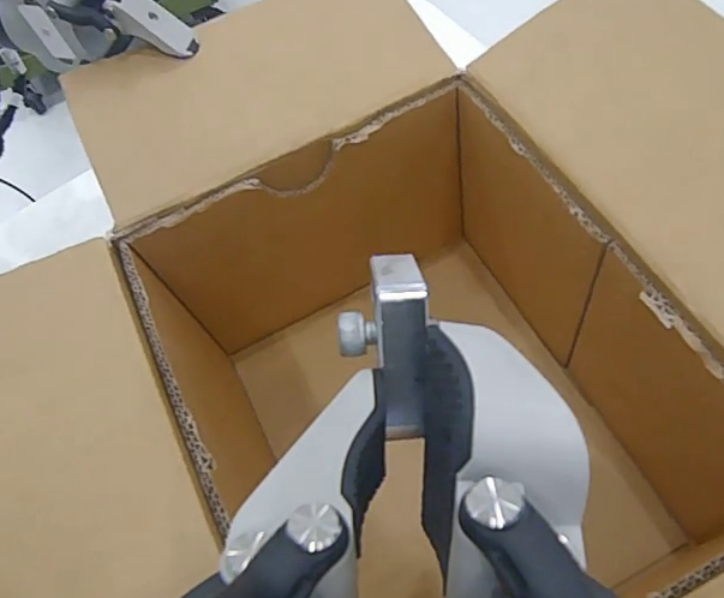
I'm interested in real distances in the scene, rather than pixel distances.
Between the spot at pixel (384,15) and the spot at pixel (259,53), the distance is 8.5 centimeters.
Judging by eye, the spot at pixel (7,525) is 25.3 centimeters from the camera.
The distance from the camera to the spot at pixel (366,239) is 42.8 centimeters.
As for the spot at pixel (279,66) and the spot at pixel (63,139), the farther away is the spot at pixel (63,139).
